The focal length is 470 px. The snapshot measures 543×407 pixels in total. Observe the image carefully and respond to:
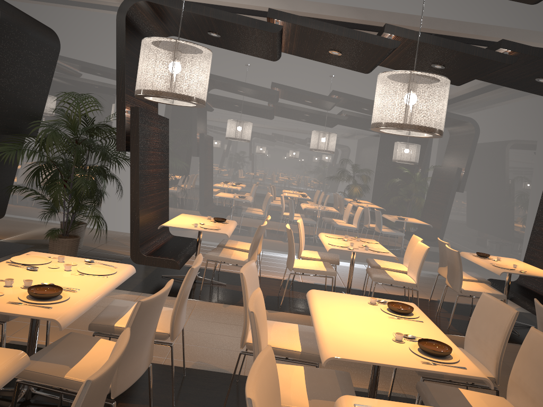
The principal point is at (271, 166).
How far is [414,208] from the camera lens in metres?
7.97

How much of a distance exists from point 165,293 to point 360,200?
5975 mm

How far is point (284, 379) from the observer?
2.44 metres

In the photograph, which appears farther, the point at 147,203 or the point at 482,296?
the point at 147,203

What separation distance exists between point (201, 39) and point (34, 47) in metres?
2.05

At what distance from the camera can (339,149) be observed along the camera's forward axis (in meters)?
7.97

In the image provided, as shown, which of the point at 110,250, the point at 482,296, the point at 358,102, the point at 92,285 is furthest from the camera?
the point at 358,102

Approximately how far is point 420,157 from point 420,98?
4304 millimetres

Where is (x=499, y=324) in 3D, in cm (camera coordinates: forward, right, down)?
(296, 144, 99)

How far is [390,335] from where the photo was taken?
2555mm

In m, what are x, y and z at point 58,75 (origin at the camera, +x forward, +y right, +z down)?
(8.00, -3.63, -1.56)

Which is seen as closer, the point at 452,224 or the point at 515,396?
the point at 515,396

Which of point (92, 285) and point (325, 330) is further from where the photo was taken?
point (92, 285)

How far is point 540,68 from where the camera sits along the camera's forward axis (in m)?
5.29

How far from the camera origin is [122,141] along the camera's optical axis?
16.4 feet

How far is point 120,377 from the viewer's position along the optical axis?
2162 millimetres

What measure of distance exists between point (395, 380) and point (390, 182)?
4631 millimetres

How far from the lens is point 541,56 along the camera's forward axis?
497cm

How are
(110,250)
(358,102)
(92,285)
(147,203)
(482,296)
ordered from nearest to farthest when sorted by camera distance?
1. (92,285)
2. (482,296)
3. (147,203)
4. (110,250)
5. (358,102)

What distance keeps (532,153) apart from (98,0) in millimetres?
7837

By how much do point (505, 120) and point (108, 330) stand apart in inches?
289

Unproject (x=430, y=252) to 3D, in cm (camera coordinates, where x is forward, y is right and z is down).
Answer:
(798, 270, 146)

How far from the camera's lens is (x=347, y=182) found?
7.98 meters
